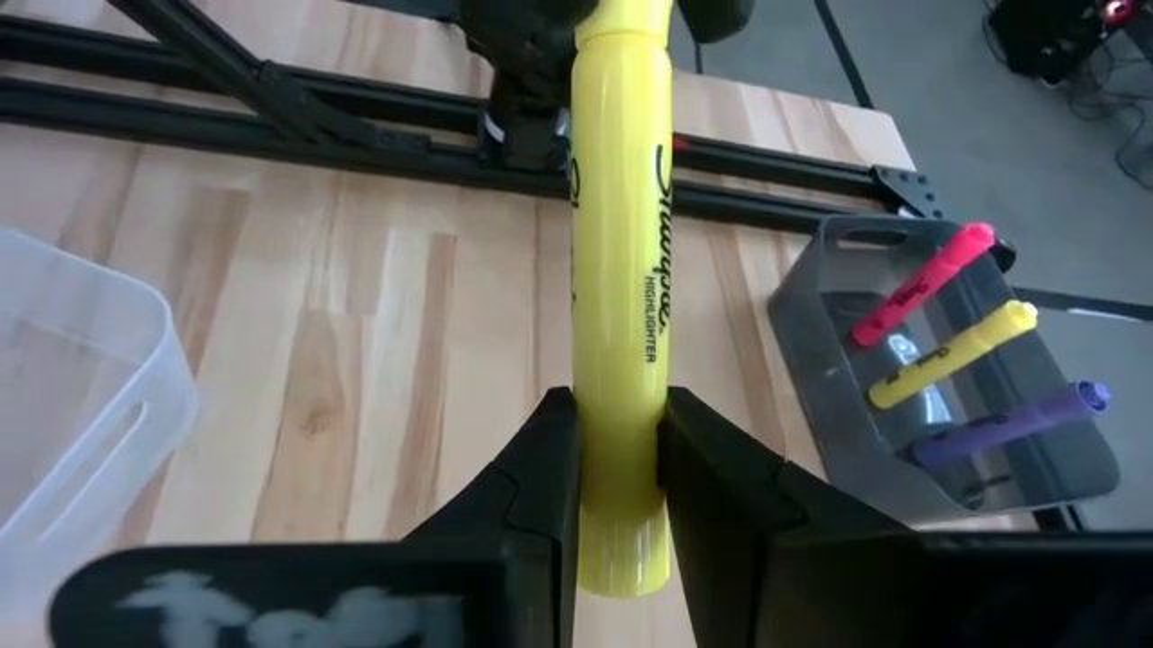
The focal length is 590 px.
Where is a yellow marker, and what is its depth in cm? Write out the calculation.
Location: (622, 71)
Endpoints: (573, 298), (669, 298)
Size in the image = 669 - 573 = 96 px
True size ~ 1.6 cm
Depth = focal length * true size / size in the image = 590 * 1.6 / 96 = 9.8 cm
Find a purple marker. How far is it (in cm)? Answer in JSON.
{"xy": [1078, 402], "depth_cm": 30.4}
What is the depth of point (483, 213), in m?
0.415
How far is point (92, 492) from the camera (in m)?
0.236
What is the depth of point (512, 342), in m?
0.369
